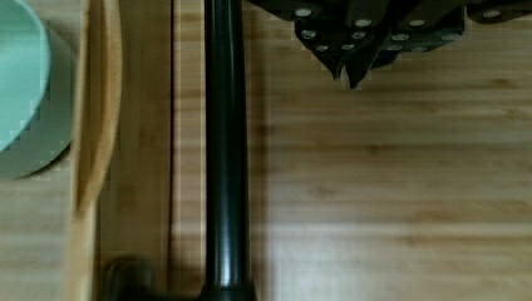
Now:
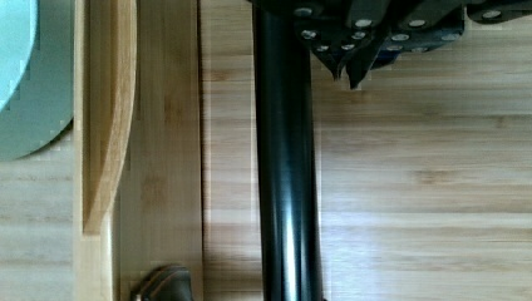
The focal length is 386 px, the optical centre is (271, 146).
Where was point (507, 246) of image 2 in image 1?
[381, 246]
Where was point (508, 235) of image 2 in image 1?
[382, 237]
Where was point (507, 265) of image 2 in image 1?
[381, 260]
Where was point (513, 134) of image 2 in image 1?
[385, 160]
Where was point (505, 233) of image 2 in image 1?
[379, 236]
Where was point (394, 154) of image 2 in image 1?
[297, 175]
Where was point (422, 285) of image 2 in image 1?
[316, 277]
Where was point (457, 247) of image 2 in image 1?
[343, 247]
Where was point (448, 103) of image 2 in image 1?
[337, 136]
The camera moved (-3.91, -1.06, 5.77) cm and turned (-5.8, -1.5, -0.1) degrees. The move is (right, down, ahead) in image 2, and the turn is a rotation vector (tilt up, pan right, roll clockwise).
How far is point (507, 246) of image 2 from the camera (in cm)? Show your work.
In image 1: (381, 246)
Lens distortion: small
Without the rotation = (381, 246) rotated by (5.8, 1.5, 0.1) degrees = (389, 206)
Disparity in x = 389 − 507 = -118 px
Pixels from centre = 389 − 271 = 118 px
Depth = (focal length × move right − pixels from centre × move ahead) ÷ disparity = (386 × (-3.91) − 118 × 5.77) ÷ (-118) = (-1509.26 − 680.86) ÷ (-118) = -2190.12 ÷ (-118) = 18.6 cm
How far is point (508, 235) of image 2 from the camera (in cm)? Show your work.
In image 1: (382, 237)
Lens distortion: small
Without the rotation = (382, 237) rotated by (5.8, 1.5, 0.1) degrees = (391, 197)
Disparity in x = 391 − 508 = -117 px
Pixels from centre = 391 − 271 = 120 px
Depth = (focal length × move right − pixels from centre × move ahead) ÷ disparity = (386 × (-3.91) − 120 × 5.77) ÷ (-117) = (-1509.26 − 692.4) ÷ (-117) = -2201.66 ÷ (-117) = 18.8 cm
